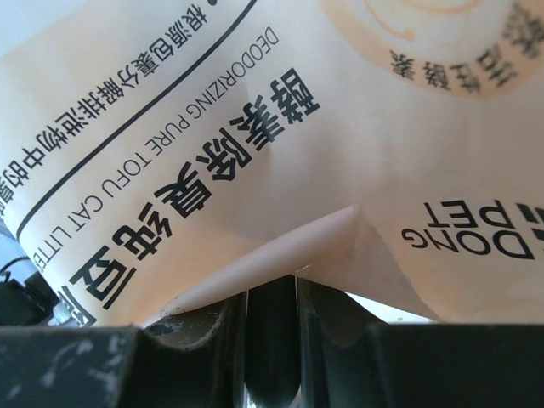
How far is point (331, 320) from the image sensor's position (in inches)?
3.10

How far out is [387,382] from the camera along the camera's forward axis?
0.030m

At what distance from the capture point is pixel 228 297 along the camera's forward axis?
92 mm

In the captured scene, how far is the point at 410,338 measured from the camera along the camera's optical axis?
33 mm

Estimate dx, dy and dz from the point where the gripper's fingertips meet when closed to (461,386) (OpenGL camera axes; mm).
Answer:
(13, 6, 119)

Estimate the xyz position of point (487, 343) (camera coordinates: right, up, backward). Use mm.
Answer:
(20, -13, -33)

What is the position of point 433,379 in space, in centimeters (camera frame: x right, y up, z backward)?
(1.4, -1.5, -3.0)

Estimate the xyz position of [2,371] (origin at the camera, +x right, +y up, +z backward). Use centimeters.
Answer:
(-2.3, -1.4, -3.2)

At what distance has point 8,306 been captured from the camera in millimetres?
558

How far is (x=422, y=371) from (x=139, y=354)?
25mm

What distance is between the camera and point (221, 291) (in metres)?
0.092

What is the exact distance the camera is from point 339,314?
0.269ft

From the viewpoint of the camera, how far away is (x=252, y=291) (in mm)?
100

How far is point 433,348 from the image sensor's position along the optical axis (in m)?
0.032
